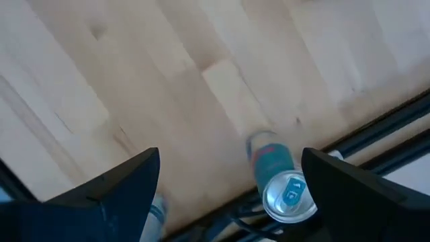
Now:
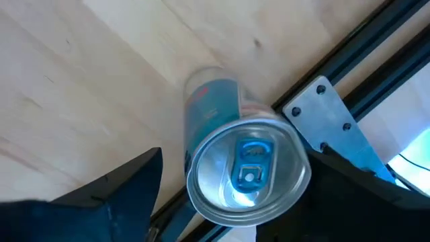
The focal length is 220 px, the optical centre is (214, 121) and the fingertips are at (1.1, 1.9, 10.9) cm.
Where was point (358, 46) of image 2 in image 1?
[366, 136]
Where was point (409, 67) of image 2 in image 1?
[405, 157]
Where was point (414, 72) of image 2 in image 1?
[408, 161]
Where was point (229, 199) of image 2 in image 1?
[281, 208]
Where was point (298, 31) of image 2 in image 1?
[326, 118]
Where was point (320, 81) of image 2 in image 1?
[335, 153]
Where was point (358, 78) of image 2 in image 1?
[365, 157]
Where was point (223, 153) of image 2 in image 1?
[279, 184]
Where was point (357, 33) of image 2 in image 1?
[366, 127]
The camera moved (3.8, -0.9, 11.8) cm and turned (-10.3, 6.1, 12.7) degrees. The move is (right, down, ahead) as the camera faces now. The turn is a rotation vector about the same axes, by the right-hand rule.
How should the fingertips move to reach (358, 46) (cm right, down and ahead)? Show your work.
Same point in image 1: (366, 136)
Lens distortion: small
Corrected for the turn = (366, 136) rotated by (10.3, -6.1, -12.7) degrees = (331, 67)
Parallax in x = 331 − 358 = -27 px
Pixels from centre = 331 − 214 = 117 px
Depth = (focal length × move right − pixels from centre × move ahead) / parallax = (220 × 3.8 − 117 × 11.8) / (-27) = (836 − 1380.6) / (-27) = -544.6 / (-27) = 20.2 cm
Right of the camera ≈ 13.4 cm
Down from the camera ≈ -6.9 cm
From the fingertips = (right, down, depth) − fingertips = (13.4, -6.9, 20.2) − (1.1, 1.9, 10.9) = (12.3, -8.8, 9.3) cm
Between the fingers? no
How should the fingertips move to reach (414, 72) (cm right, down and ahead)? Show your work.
Same point in image 1: (408, 161)
Lens distortion: small
Corrected for the turn = (408, 161) rotated by (10.3, -6.1, -12.7) degrees = (369, 82)
Parallax in x = 369 − 414 = -45 px
Pixels from centre = 369 − 214 = 155 px
Depth = (focal length × move right − pixels from centre × move ahead) / parallax = (220 × 3.8 − 155 × 11.8) / (-45) = (836 − 1829) / (-45) = -993 / (-45) = 22.1 cm
Right of the camera ≈ 20.3 cm
Down from the camera ≈ -5.0 cm
From the fingertips = (right, down, depth) − fingertips = (20.3, -5.0, 22.1) − (1.1, 1.9, 10.9) = (19.2, -6.9, 11.2) cm
Between the fingers? no
